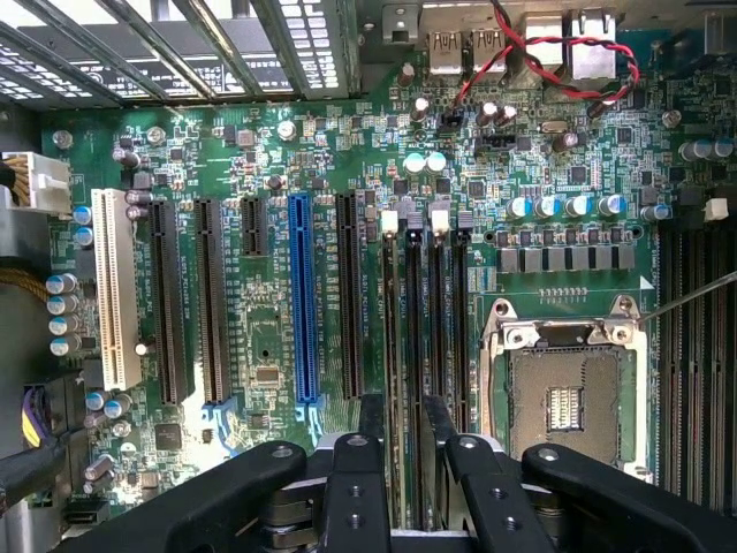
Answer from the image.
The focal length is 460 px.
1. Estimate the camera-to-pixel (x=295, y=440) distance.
approx. 21.1 cm
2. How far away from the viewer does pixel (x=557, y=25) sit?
approx. 17.2 cm
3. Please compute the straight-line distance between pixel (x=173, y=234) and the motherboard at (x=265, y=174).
approx. 4.9 cm
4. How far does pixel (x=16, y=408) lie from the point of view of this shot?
approx. 19.2 cm
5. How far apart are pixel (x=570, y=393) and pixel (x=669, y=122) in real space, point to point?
approx. 13.0 cm
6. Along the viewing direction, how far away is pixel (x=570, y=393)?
approx. 20.7 cm
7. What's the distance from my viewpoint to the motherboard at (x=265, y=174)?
approx. 20.4 cm
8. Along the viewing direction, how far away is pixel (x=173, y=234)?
approx. 20.3 cm
